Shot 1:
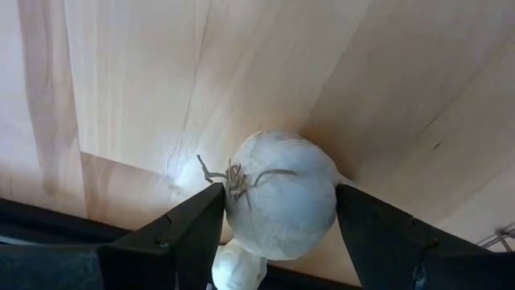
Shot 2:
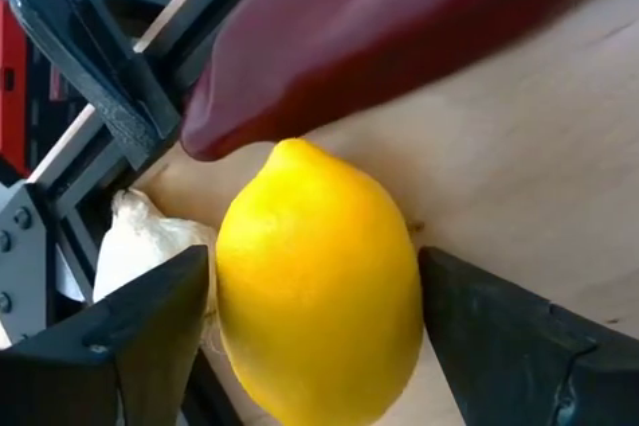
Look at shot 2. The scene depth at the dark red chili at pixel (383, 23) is 83mm.
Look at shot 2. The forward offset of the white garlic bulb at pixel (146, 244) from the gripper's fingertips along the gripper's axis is 13mm.
